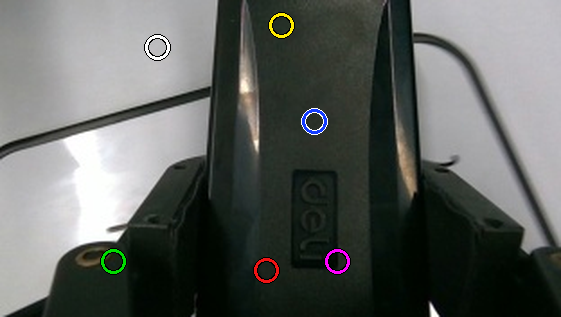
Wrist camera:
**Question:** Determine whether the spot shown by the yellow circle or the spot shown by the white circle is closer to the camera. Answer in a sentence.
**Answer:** Between the spot shown by the yellow circle and the spot shown by the white circle, the lens is nearest to the spot shown by the yellow circle.

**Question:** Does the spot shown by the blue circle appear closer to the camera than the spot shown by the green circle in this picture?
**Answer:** No

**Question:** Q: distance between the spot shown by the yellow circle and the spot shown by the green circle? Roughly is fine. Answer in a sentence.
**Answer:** The spot shown by the yellow circle and the spot shown by the green circle are 6 centimeters apart.

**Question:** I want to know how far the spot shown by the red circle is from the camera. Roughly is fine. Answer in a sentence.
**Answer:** Seen from the camera, the spot shown by the red circle lies at a depth of 7 centimeters.

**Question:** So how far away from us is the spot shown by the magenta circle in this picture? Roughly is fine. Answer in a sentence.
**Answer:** From where the picture was taken, the spot shown by the magenta circle is about 8 centimeters away.

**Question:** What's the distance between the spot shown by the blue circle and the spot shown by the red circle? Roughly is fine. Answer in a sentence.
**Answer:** The distance separating the spot shown by the blue circle and the spot shown by the red circle is roughly 3 centimeters.

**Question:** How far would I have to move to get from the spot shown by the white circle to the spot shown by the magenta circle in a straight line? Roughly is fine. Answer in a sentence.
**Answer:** The actual distance between the spot shown by the white circle and the spot shown by the magenta circle is close to 9 centimeters.

